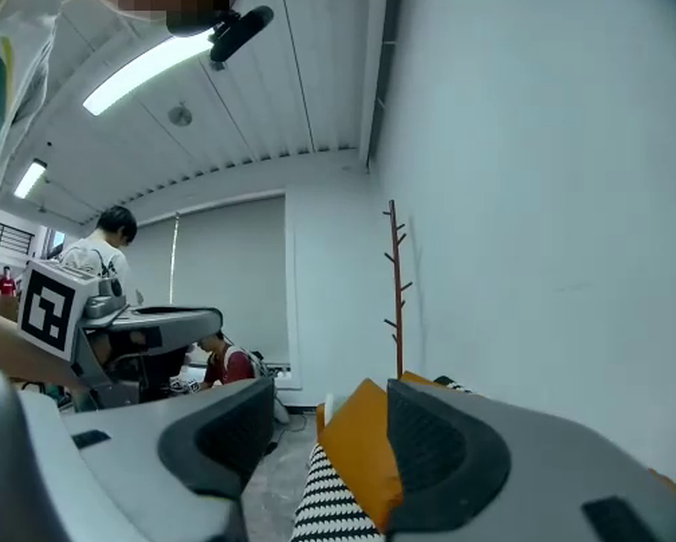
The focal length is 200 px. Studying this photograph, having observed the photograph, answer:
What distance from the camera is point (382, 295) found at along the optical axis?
204.6 centimetres

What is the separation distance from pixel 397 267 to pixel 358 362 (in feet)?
3.846

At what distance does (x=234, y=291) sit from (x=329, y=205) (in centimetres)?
149.7

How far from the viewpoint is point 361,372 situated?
1.901 m

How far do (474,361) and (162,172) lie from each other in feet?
11.933

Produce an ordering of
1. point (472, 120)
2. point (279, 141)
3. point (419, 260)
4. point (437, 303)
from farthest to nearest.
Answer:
point (279, 141) > point (419, 260) > point (437, 303) > point (472, 120)

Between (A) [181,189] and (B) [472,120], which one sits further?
(A) [181,189]

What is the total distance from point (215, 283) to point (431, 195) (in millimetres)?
2413

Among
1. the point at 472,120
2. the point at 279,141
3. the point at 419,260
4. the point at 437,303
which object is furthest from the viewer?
the point at 279,141

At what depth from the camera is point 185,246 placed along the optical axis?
7.715 ft

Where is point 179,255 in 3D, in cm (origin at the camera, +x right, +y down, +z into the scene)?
(-216.9, -22.3, 233.1)

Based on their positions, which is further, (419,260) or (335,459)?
(419,260)

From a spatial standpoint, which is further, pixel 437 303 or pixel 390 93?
pixel 390 93

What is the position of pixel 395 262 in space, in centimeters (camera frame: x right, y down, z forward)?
(35.4, -5.5, 124.1)

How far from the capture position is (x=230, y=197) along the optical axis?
2315 mm

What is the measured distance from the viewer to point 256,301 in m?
2.182

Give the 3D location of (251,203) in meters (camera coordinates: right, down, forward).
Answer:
(-1.115, -0.886, 2.436)

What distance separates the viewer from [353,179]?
2.326 metres

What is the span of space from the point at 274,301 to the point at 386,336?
1265 millimetres

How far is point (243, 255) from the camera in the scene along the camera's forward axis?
2292mm

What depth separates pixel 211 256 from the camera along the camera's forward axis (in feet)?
7.568

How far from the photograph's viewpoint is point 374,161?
226.1 centimetres

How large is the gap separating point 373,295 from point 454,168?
1.458 m
